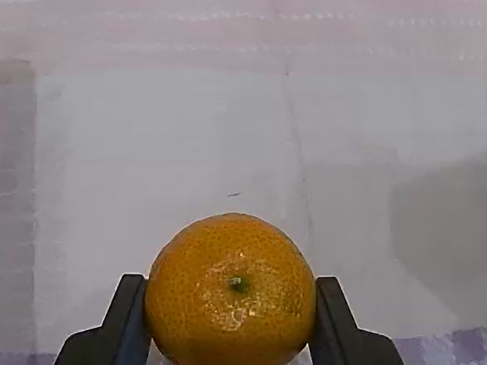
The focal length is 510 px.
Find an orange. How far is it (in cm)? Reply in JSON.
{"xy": [231, 293], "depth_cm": 9.5}
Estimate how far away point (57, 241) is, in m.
0.176
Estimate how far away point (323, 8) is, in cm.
23.4
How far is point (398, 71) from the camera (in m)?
0.219
